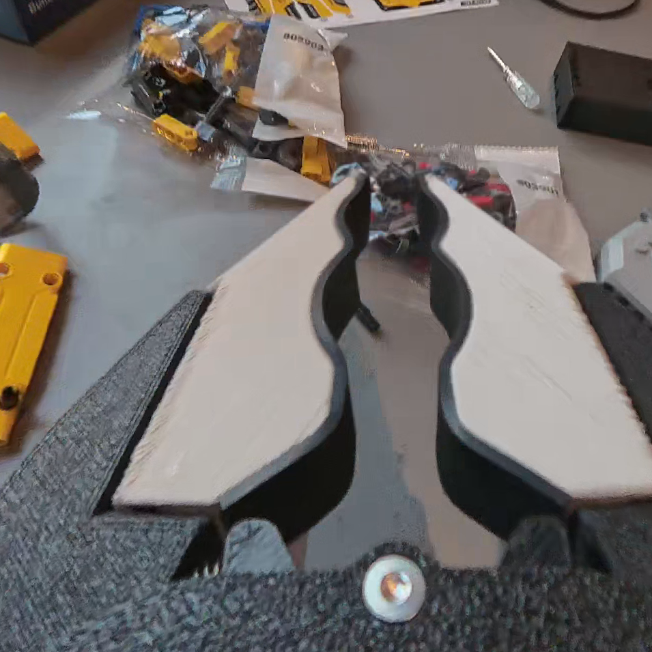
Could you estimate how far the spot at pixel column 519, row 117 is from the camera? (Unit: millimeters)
298 mm
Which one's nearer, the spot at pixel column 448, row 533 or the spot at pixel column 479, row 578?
The spot at pixel column 479, row 578
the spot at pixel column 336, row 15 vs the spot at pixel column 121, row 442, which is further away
The spot at pixel column 336, row 15
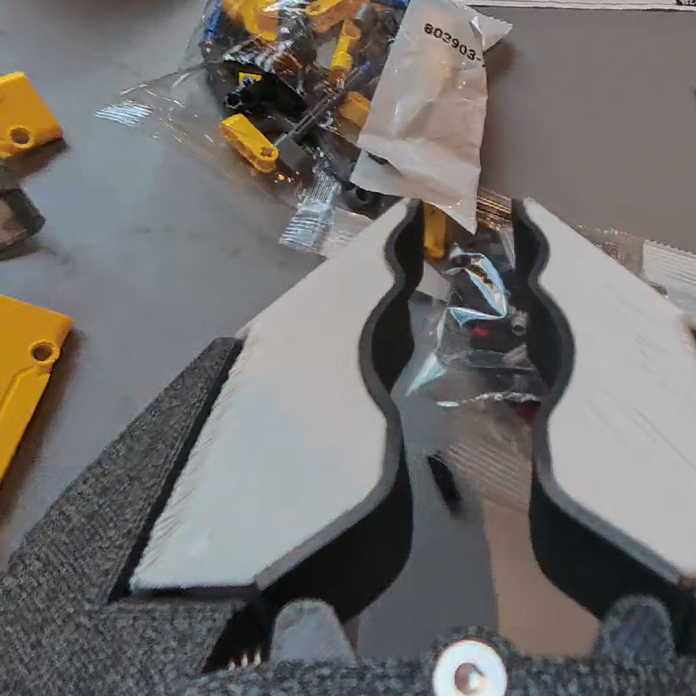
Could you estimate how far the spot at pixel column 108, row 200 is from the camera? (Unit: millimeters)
229 mm
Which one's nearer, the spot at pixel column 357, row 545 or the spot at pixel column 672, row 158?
The spot at pixel column 357, row 545
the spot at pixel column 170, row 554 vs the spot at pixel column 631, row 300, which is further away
The spot at pixel column 631, row 300
